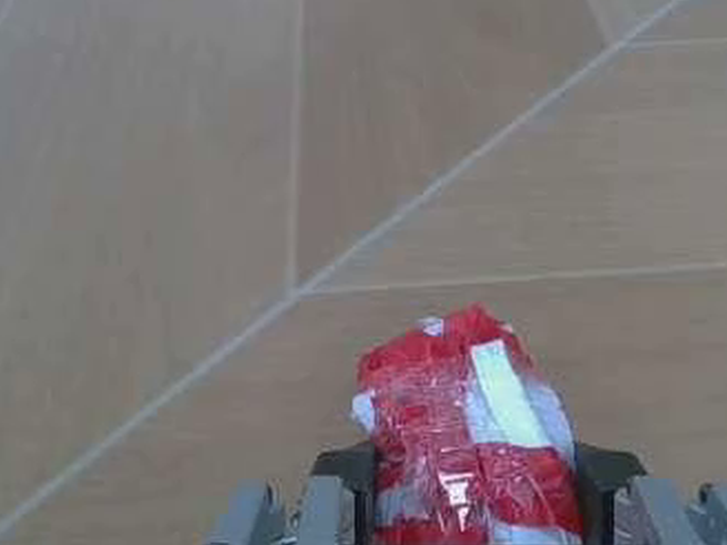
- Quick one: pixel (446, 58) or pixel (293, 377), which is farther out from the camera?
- Looks like pixel (446, 58).
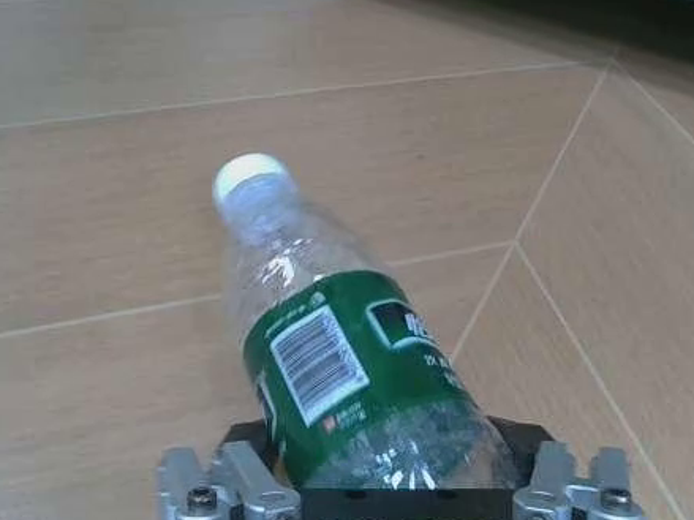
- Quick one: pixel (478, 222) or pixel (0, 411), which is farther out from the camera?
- Looks like pixel (478, 222).
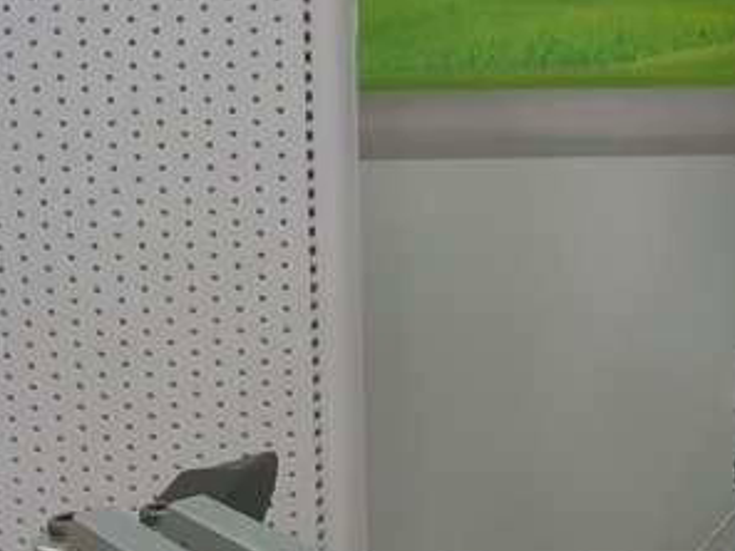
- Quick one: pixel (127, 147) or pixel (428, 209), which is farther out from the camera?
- Looks like pixel (428, 209).
